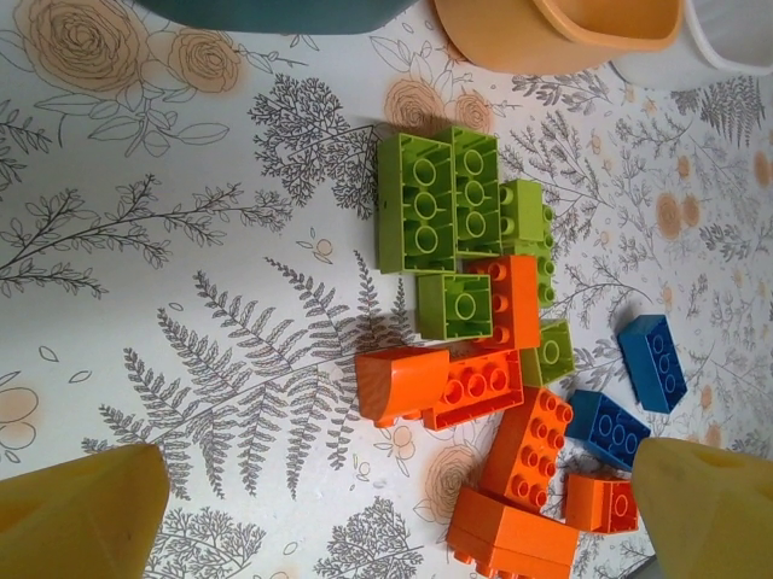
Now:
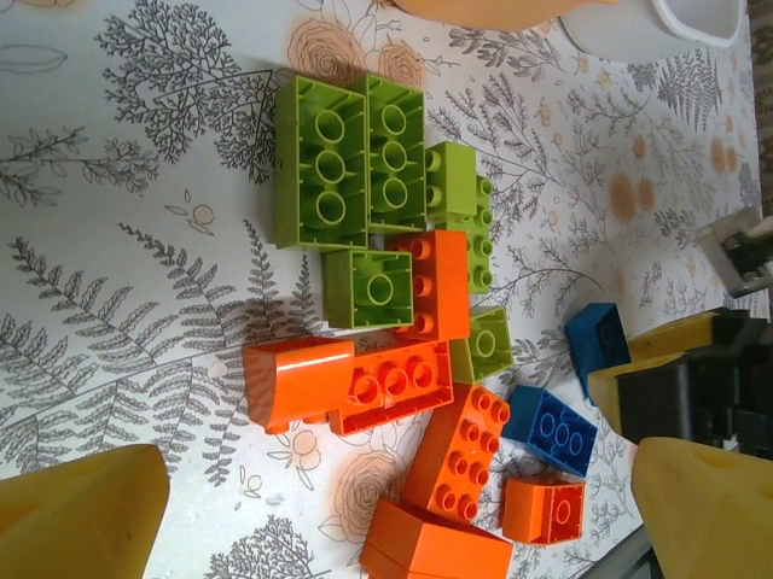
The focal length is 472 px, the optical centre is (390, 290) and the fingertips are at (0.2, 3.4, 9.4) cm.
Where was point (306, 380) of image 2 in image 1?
[412, 382]
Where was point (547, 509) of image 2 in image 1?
[607, 502]
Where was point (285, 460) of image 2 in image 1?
[387, 450]
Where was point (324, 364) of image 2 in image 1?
[427, 369]
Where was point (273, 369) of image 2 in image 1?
[381, 374]
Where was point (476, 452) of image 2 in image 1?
[544, 448]
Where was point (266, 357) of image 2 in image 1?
[373, 364]
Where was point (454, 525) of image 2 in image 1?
[529, 510]
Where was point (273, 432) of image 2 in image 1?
[381, 426]
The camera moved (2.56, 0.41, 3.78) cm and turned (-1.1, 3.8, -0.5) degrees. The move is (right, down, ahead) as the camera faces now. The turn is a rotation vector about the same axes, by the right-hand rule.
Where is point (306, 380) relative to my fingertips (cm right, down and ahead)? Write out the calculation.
Match in image 1: (412, 382)
Lens distortion: small
Corrected for the turn = (412, 382) rotated by (1.1, -3.8, 0.5) degrees = (380, 373)
Parallax in x = 380 − 306 = 74 px
Pixels from centre = 380 − 390 = -10 px
Depth = (focal length × move right − pixels from centre × move ahead) / parallax = (472 × 2.56 − (-10) × 3.78) / 74 = (1208.32 − (-37.8)) / 74 = 1246.12 / 74 = 16.8 cm
Right of the camera = (x − centre x) × depth / focal length = (306 − 390) × 16.8 / 472 = -3.0 cm
Down from the camera = (y − centre y) × depth / focal length = (380 − 290) × 16.8 / 472 = 3.2 cm
From the fingertips = (right, down, depth) − fingertips = (-3.0, 3.2, 16.8) − (0.2, 3.4, 9.4) = (-3.2, -0.2, 7.4) cm
Would the fingertips close on that exact spot? no
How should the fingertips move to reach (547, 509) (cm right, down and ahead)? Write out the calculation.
Match in image 1: (607, 502)
Lens distortion: small
Corrected for the turn = (607, 502) rotated by (1.1, -3.8, 0.5) degrees = (567, 487)
Parallax in y = 487 − 509 = -22 px
Pixels from centre = 487 − 290 = 197 px
Depth = (focal length × move down − pixels from centre × move ahead) / parallax = (472 × 0.41 − 197 × 3.78) / (-22) = (193.52 − 744.66) / (-22) = -551.14 / (-22) = 25.1 cm
Right of the camera ≈ 8.4 cm
Down from the camera ≈ 11.8 cm
From the fingertips = (right, down, depth) − fingertips = (8.4, 11.8, 25.1) − (0.2, 3.4, 9.4) = (8.2, 8.4, 15.7) cm
Would the fingertips close on that exact spot? no
